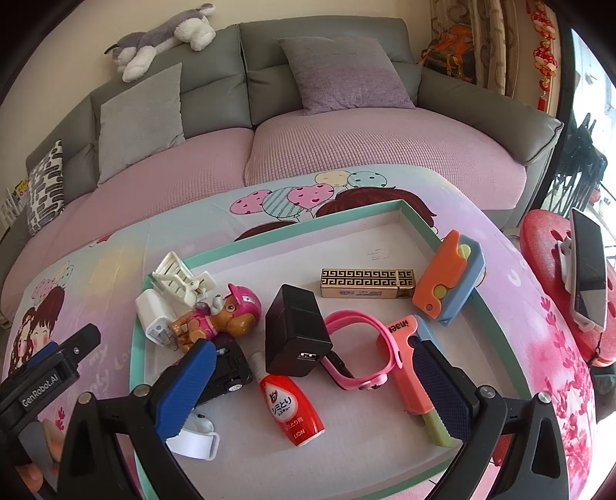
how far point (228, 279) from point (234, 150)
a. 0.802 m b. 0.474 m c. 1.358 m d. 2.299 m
b. 0.474 m
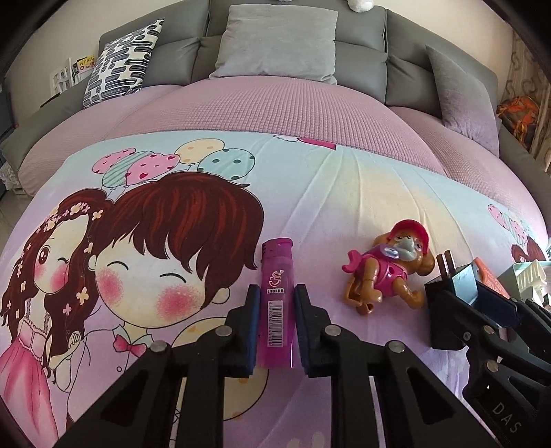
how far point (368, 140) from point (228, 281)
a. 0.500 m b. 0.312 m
b. 0.312 m
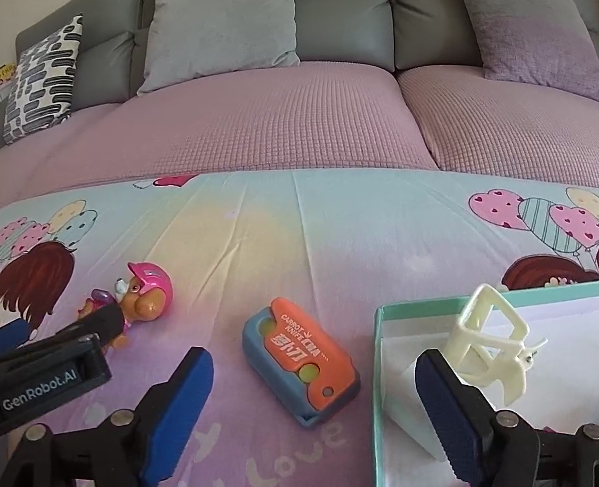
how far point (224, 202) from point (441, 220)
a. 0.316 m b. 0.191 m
b. 0.191 m
